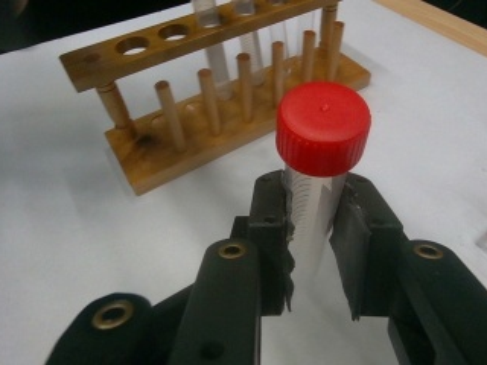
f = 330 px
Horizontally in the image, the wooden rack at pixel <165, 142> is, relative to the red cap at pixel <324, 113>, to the left.
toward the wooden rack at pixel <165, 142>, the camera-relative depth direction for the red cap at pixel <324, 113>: farther
